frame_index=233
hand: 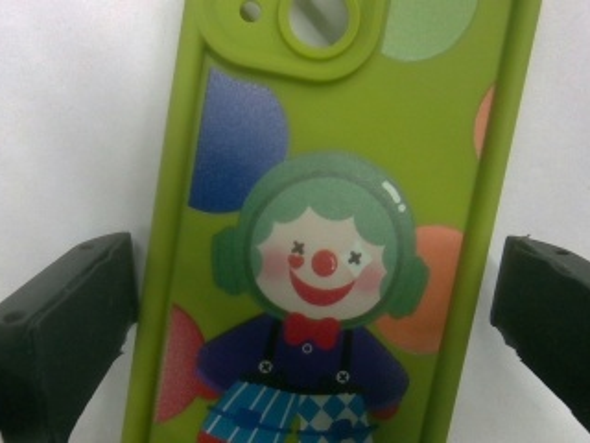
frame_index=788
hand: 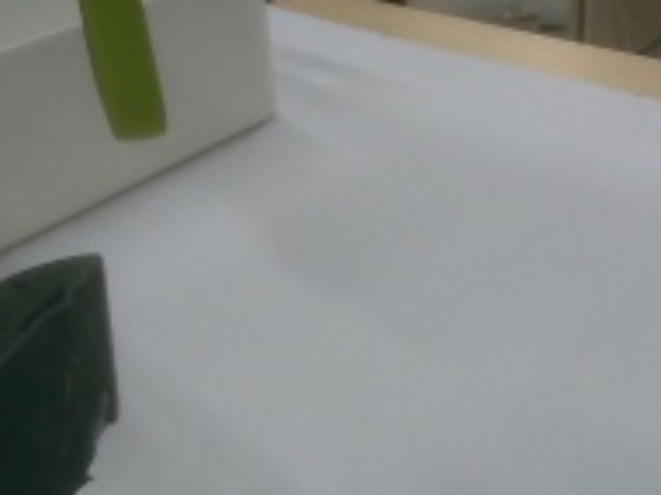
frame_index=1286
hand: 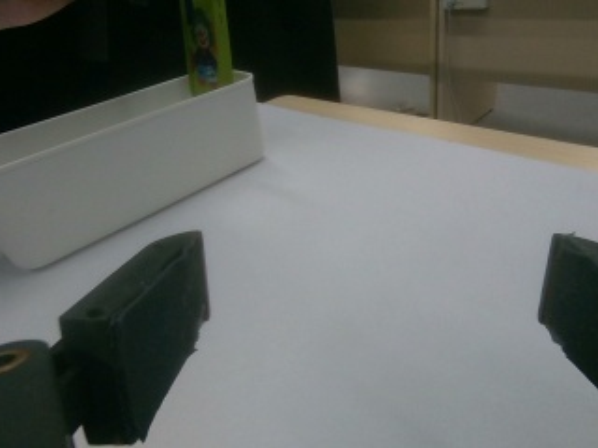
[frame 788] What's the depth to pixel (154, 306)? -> 33.0 cm
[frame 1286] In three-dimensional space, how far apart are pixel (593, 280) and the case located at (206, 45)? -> 43.1 cm
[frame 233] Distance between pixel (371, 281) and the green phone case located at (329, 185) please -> 2.4 cm
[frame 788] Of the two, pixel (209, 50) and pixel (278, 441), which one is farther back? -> pixel (209, 50)
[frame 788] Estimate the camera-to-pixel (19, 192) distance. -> 36.7 cm
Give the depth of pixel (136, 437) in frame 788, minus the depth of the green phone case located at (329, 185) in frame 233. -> 18.1 cm
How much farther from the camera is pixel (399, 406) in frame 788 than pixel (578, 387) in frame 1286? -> 7.2 cm
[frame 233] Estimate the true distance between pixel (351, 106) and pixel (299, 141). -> 1.4 cm
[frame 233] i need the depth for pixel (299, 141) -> 8.8 cm
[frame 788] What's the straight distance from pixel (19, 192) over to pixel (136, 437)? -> 15.7 cm
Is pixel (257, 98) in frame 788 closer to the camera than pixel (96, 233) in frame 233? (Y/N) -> N
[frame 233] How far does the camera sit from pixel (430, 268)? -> 9.5 cm
